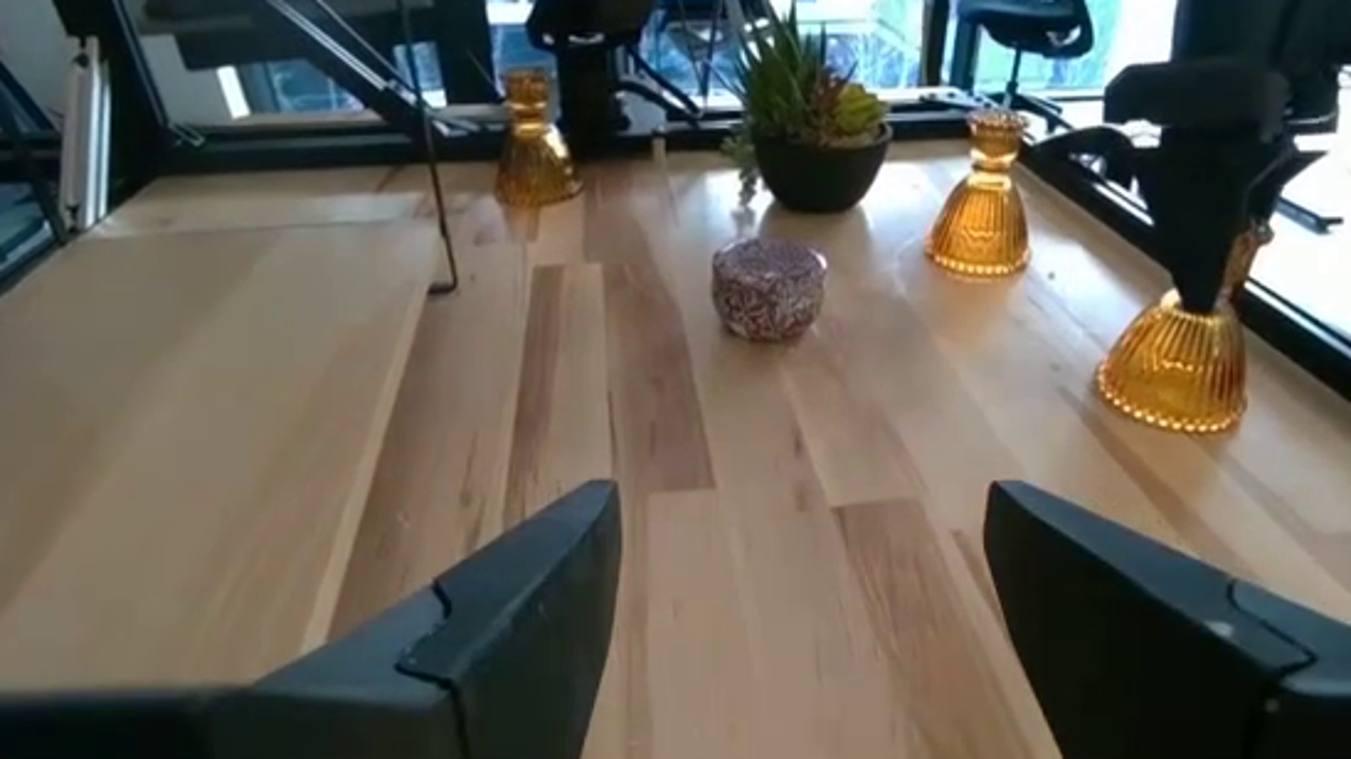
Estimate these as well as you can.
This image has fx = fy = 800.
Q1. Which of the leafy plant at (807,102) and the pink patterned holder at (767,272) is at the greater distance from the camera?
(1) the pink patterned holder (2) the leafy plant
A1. 2

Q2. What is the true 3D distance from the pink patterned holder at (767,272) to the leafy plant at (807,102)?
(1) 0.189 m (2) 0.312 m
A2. 1

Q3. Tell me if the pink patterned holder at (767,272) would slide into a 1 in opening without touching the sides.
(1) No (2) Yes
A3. 1

